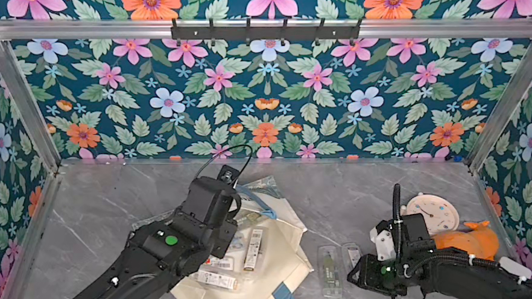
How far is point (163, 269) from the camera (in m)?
0.543
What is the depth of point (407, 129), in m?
1.185
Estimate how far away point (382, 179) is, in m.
1.202
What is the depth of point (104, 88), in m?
1.086
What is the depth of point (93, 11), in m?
0.934
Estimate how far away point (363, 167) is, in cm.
122.9
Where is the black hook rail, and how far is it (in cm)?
(212, 34), 94.0 cm
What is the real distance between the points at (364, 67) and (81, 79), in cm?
67.9
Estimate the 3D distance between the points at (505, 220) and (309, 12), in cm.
73.3
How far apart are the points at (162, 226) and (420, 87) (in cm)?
80.5
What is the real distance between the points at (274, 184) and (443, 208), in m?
0.430
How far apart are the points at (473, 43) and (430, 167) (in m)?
0.346
